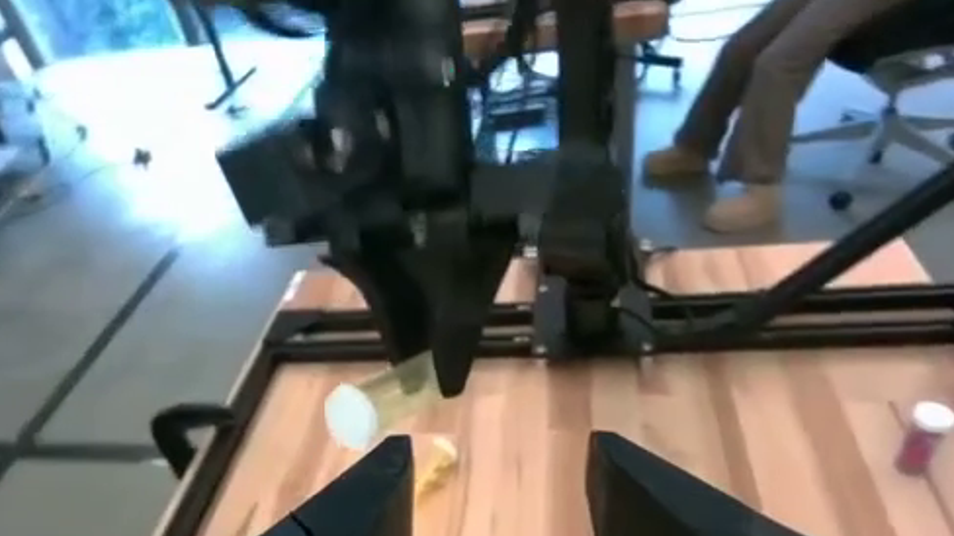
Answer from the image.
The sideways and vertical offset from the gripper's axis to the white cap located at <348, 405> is 1.8 in to the left and 2.0 in down.
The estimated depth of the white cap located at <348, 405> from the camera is 9.9 in.
